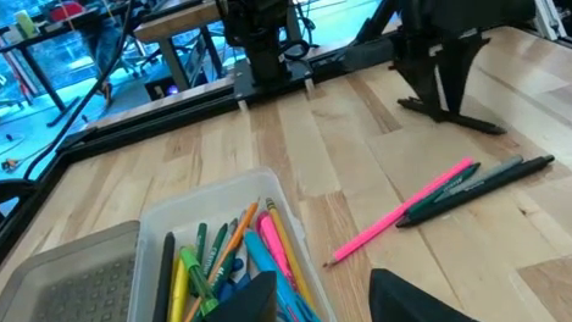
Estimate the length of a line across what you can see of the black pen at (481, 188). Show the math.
Physical span ≈ 14.4 cm
Endpoints: (397, 226), (553, 157)
Span in the image = √((553 - 397)² + (226 - 157)²) = 171 px
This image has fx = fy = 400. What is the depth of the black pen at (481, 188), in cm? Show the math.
Depth = focal length · physical span / span in the image = 400 · 14.4 / 171 = 33.7 cm
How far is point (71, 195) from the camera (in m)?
0.55
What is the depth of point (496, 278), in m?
0.26
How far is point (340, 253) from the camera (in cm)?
31.0
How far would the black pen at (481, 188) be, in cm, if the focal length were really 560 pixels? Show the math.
Depth = focal length · physical span / span in the image = 560 · 14.4 / 171 = 47.2 cm
